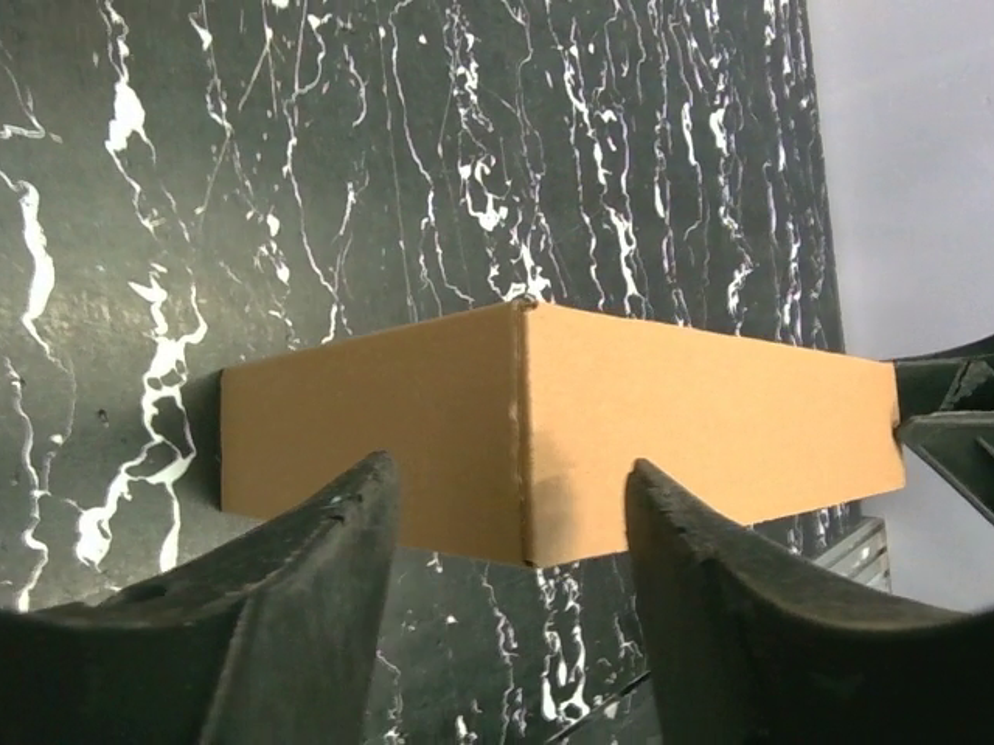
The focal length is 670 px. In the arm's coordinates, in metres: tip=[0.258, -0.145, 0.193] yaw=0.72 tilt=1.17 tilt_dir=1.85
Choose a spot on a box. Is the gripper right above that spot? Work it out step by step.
Box: at (514, 396)
Spot straight below the gripper: (494, 458)
Error right in the picture ≈ 0.002 m
Error up in the picture ≈ 0.014 m
Picture right, in the arm's axes = (cos(yaw), sin(yaw)) = (cos(0.72), sin(0.72)) = (0.752, 0.659)
Picture up, in the arm's axes = (-sin(yaw), cos(yaw)) = (-0.659, 0.752)
Move = error right * picture right + error up * picture up = 0.002 * (0.752, 0.659) + 0.014 * (-0.659, 0.752) = (-0.008, 0.012) m
Target = tip + move = (0.258, -0.145) + (-0.008, 0.012) = (0.250, -0.133) m
Length of the move = sqrt((-0.008)^2 + 0.012^2) = 0.014 m
Lined up (within 0.02 m)? 0.014 < 0.02, so yes
